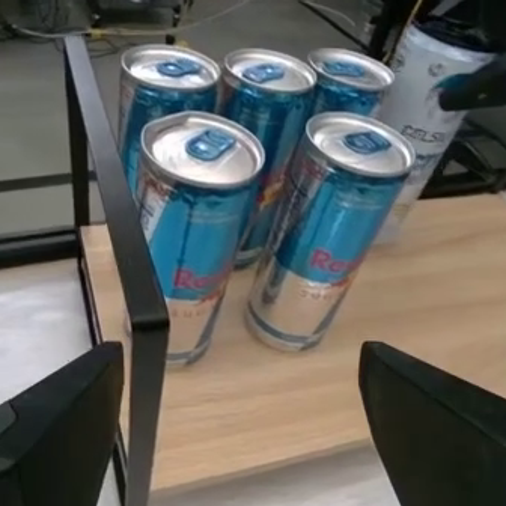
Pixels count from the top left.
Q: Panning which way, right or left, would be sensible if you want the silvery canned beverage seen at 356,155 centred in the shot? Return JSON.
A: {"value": "right"}
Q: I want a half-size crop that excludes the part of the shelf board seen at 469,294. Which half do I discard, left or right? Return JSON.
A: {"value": "right"}
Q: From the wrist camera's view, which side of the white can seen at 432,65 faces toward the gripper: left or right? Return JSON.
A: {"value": "left"}
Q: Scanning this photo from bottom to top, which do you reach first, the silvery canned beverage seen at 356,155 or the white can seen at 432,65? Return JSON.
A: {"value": "the silvery canned beverage"}
